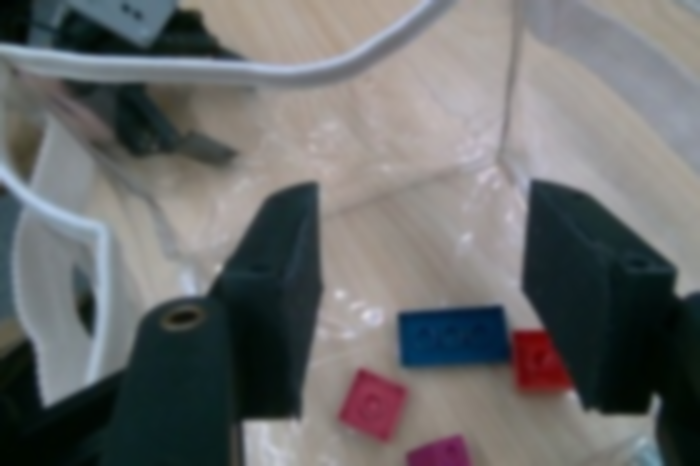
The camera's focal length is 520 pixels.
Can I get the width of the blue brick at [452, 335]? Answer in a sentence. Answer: I'd put it at 31 mm.
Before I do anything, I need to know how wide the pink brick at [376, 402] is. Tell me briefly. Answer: About 32 mm across.
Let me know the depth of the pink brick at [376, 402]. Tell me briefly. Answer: Looks like 295 mm.
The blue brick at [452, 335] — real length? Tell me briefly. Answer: Probably 63 mm.
